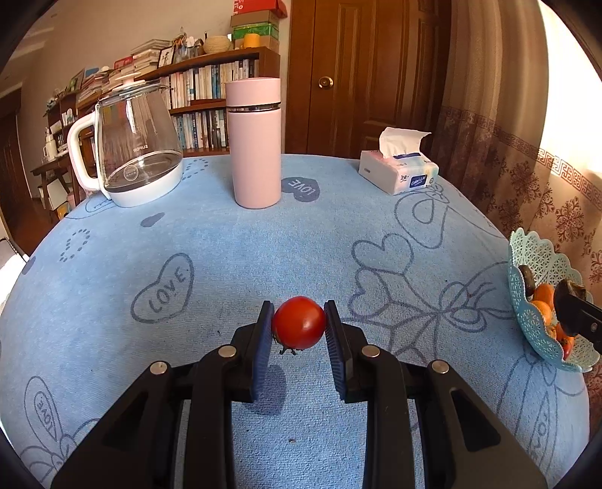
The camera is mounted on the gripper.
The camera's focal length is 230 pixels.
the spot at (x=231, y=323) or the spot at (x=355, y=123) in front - the spot at (x=231, y=323)
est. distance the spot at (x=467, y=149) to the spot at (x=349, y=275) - 33.5 in
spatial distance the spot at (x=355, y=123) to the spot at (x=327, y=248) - 42.6 in
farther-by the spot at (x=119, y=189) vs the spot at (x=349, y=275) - 2.0 in
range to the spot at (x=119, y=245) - 8.4 in
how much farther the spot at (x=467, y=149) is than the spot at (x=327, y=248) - 16.5 in
